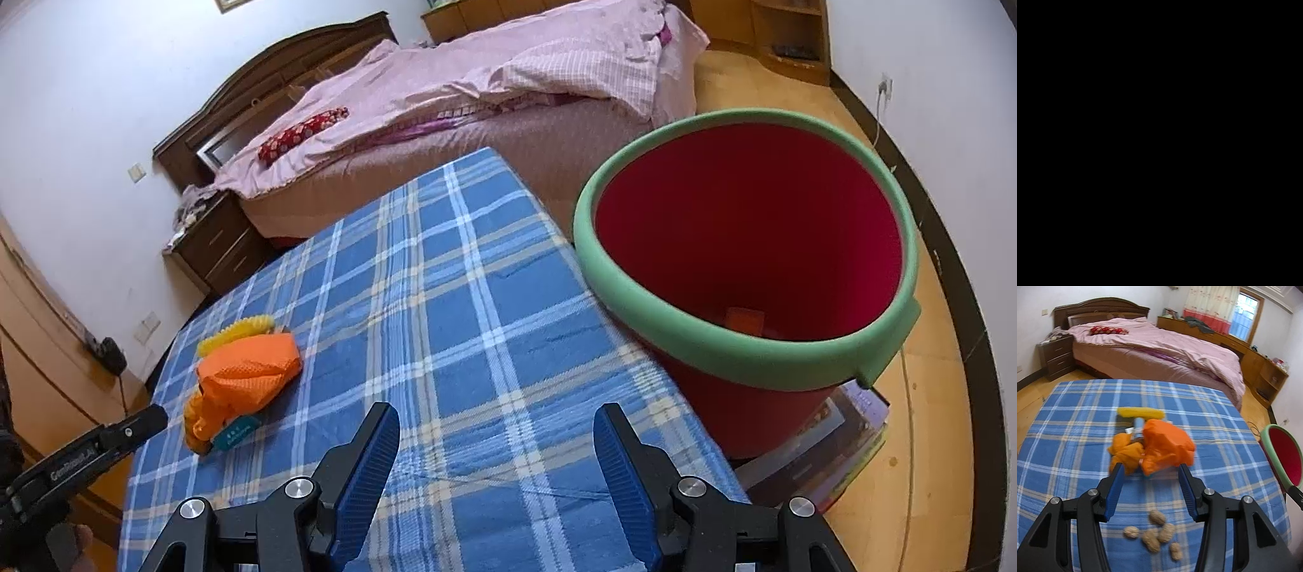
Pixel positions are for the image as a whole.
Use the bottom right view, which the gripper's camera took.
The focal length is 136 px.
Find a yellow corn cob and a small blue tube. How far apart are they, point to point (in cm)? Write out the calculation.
Yellow corn cob: at (1141, 414), depth ≈ 23.0 cm
Small blue tube: at (1138, 427), depth ≈ 20.9 cm
Difference in the image plane ≈ 2.3 cm
Depth difference = 23.0 − 20.9 = 2.1 cm
Distance = √(difference in the image plane² + depth difference²) = √(2.3² + 2.1²) = 3.1 cm
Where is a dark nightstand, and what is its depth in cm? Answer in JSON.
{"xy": [1055, 356], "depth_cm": 110.7}
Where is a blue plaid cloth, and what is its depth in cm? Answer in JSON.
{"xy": [1078, 427], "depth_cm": 23.2}
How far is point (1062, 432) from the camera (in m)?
0.22
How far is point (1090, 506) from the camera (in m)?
0.06
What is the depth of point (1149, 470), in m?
0.16
